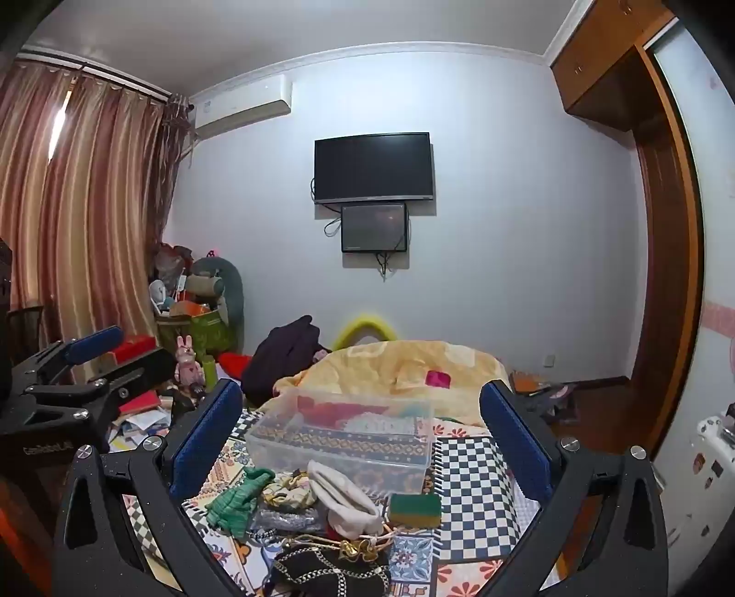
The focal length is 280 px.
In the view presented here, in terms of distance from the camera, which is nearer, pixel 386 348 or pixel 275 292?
pixel 386 348

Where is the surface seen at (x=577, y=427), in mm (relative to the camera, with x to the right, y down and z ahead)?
(1304, 733, 1205)

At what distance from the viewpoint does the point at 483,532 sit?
0.779ft

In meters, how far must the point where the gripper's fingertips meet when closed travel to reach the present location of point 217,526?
0.332

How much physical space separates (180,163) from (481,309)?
2654 millimetres

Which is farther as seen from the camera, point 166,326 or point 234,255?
point 234,255

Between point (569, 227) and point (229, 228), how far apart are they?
2.378 metres

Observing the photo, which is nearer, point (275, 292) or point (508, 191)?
point (508, 191)

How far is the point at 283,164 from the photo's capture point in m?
1.738

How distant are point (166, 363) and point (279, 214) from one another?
1847mm

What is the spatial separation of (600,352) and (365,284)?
1.849m

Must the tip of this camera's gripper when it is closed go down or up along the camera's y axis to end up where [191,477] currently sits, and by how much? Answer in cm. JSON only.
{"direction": "down", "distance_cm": 2.1}

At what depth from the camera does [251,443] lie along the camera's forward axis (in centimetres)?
35.0

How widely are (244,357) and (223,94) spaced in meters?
1.990

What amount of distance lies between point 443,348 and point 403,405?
1.968 ft

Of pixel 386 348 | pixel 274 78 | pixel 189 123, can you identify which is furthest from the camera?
pixel 189 123

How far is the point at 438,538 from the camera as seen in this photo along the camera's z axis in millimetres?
244

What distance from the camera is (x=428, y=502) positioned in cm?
28.0

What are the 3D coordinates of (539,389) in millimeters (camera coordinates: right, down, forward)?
(1022, 481, 1333)

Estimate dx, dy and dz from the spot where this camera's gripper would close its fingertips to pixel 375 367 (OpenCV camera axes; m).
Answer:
(0.055, 0.185, 0.857)

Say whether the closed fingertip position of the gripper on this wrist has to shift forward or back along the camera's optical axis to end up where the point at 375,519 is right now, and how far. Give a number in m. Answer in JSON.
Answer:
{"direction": "forward", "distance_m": 0.090}

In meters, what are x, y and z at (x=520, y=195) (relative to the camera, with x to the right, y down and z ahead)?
(1.014, -0.685, 1.486)

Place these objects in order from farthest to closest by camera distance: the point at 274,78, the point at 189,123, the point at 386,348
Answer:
the point at 189,123
the point at 274,78
the point at 386,348

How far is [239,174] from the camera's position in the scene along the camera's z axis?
71.26 inches

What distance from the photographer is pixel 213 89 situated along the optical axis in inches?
66.40

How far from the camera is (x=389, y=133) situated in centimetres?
151.3

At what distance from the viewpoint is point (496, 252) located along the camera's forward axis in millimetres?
1587
